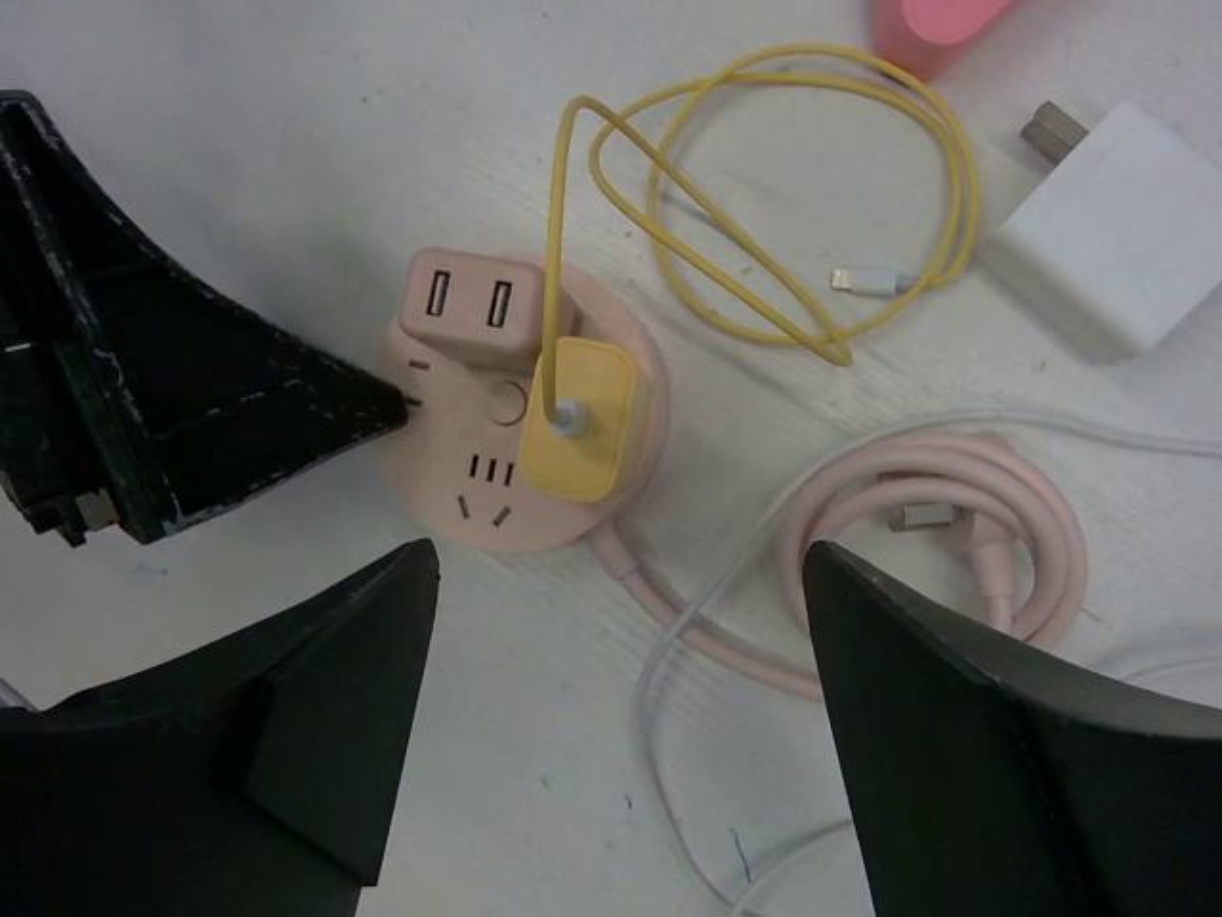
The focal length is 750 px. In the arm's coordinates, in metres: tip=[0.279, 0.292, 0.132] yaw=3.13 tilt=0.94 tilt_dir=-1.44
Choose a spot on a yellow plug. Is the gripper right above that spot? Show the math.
Yellow plug: at (587, 467)
Spot straight below the gripper: (686, 538)
Gap right in the image ≈ -0.018 m
Gap up in the image ≈ 0.022 m
Image right, in the arm's axes = (cos(yaw), sin(yaw)) = (cos(3.13), sin(3.13)) = (-1.000, 0.012)
Image up, in the arm's axes = (-sin(yaw), cos(yaw)) = (-0.012, -1.000)
Move = gap right × image right + gap up × image up = -0.018 × (-1.000, 0.012) + 0.022 × (-0.012, -1.000) = (0.018, -0.022) m
Target = tip + move = (0.279, 0.292) + (0.018, -0.022) = (0.297, 0.270) m
Distance to move = √(0.018² + (-0.022)²) = 0.028 m
Lined up (within 0.02 m)? 0.028 ≥ 0.02, so no
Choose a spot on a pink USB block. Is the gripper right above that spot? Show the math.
Pink USB block: at (923, 37)
Spot straight below the gripper: (686, 538)
Gap right in the image ≈ 0.075 m
Gap up in the image ≈ 0.152 m
Image right, in the arm's axes = (cos(yaw), sin(yaw)) = (cos(3.13), sin(3.13)) = (-1.000, 0.012)
Image up, in the arm's axes = (-sin(yaw), cos(yaw)) = (-0.012, -1.000)
Move = gap right × image right + gap up × image up = 0.075 × (-1.000, 0.012) + 0.152 × (-0.012, -1.000) = (-0.077, -0.151) m
Target = tip + move = (0.279, 0.292) + (-0.077, -0.151) = (0.202, 0.141) m
Distance to move = √((-0.077)² + (-0.151)²) = 0.169 m
Lined up (within 0.02 m)? 0.169 ≥ 0.02, so no
